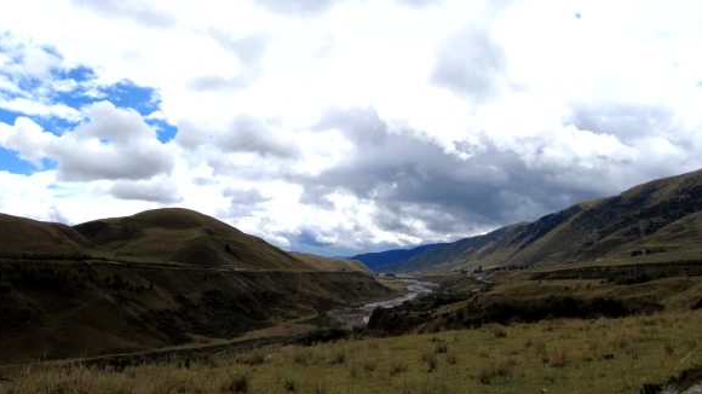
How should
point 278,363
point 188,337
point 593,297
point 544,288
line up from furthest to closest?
point 188,337 > point 544,288 > point 593,297 > point 278,363

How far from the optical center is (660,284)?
48.1 meters

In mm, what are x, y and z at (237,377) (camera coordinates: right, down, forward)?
(-2935, 4715, 15017)

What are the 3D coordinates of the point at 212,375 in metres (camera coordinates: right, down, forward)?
(-4.00, 5.18, 16.74)

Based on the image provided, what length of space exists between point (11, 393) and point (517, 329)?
924 inches

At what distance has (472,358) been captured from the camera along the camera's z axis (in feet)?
64.6

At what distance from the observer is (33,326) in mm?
66398

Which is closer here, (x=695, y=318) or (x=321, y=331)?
(x=695, y=318)

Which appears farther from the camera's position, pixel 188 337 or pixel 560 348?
pixel 188 337

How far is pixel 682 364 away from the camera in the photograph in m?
13.8

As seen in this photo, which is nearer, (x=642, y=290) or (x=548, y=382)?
(x=548, y=382)

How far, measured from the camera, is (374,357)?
2153 centimetres

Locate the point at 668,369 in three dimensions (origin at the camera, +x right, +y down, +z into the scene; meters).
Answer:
(7.65, 4.15, 13.40)

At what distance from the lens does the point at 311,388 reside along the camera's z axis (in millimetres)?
14806

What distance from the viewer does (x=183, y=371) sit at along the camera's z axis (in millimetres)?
16969

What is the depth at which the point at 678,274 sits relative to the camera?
6647 centimetres

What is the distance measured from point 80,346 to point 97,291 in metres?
14.0

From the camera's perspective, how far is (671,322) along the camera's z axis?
24.1 metres

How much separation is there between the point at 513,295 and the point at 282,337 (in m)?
29.8

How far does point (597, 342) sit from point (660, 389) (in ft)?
32.1

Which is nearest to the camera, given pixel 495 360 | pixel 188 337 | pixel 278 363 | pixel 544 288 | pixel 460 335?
pixel 495 360

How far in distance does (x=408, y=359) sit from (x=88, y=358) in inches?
2021

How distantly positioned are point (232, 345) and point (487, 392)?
6508 centimetres
